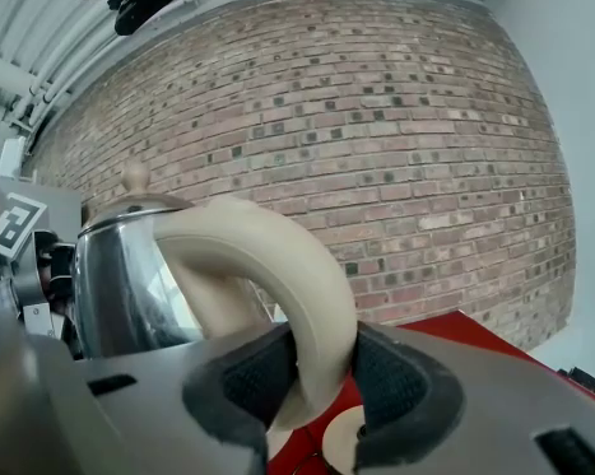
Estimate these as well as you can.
- How far from the camera would you say the spot at pixel (366,262) is, in inches?
- 23.6 inches
- How far from the camera would you say the spot at pixel (269,256) is, in inches?
- 3.2 inches
- How far from the camera would you say the spot at pixel (255,130) is, in inches?
- 25.5 inches
- How far from the camera would you say the spot at pixel (210,194) is, in inches?
- 26.8 inches
